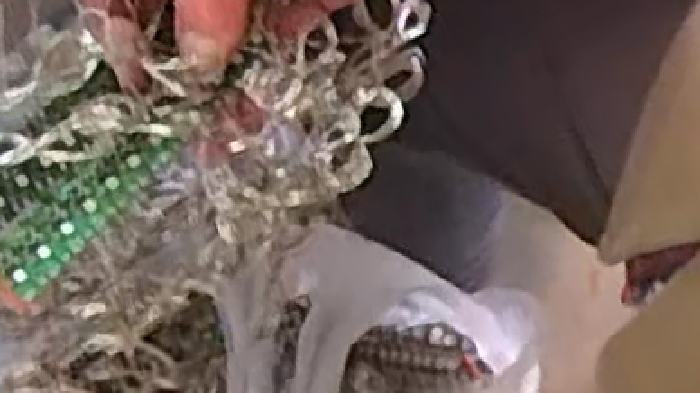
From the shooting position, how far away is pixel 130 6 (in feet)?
1.246

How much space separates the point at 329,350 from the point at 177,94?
242 mm

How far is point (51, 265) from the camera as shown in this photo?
0.361 metres

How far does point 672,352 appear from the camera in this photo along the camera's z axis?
1.196ft

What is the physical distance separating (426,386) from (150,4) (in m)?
0.395

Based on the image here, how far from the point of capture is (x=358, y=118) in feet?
1.294

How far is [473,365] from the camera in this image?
692mm

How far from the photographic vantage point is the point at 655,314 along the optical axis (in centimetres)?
37.3

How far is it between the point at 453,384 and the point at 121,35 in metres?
0.385

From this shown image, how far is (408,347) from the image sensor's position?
2.418 feet

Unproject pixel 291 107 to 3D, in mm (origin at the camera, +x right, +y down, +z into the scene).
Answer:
(-18, -28, 380)

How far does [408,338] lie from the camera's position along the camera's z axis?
0.737 metres

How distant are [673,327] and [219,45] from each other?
0.525ft

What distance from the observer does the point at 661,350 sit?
1.215 feet

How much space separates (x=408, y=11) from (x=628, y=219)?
102 mm

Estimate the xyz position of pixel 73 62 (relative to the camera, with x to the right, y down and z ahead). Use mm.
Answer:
(-86, -42, 377)

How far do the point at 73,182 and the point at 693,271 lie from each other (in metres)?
0.185

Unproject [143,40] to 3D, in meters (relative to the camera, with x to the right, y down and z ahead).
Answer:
(-0.065, -0.049, 0.382)
